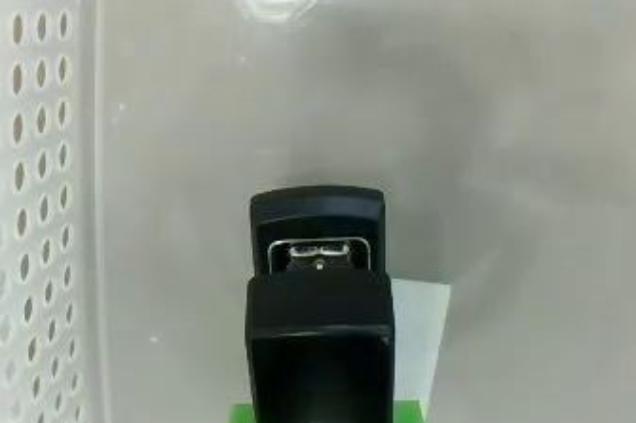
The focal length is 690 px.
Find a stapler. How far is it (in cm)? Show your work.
Location: (318, 412)
Edges: (253, 405), (393, 400)
Apparent size = sqrt((393 - 253)^2 + (405 - 400)^2) = 140 px
Actual size ≈ 2.5 cm
Distance = focal length * actual size / apparent size = 690 * 2.5 / 140 = 12.3 cm
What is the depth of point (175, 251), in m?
0.20
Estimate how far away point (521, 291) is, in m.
0.20
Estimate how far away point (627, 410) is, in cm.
20.9
